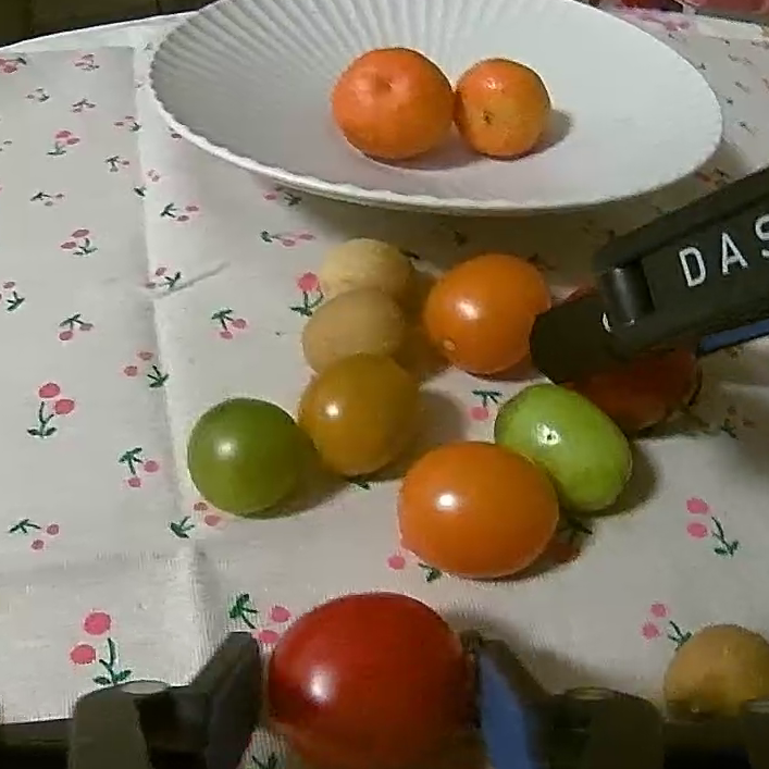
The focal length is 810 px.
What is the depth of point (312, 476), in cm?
20.0
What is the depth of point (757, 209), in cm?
9.2
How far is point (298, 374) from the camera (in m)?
0.22
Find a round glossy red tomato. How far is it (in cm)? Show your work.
Position in the image: (369, 674)
Opposite edges: (267, 698), (468, 673)
Size in pixels = √((468 - 267)² + (698 - 673)²) = 203 px
Physical size ≈ 3.5 cm
Depth = focal length × physical size / size in pixels = 810 × 3.5 / 203 = 14.0 cm
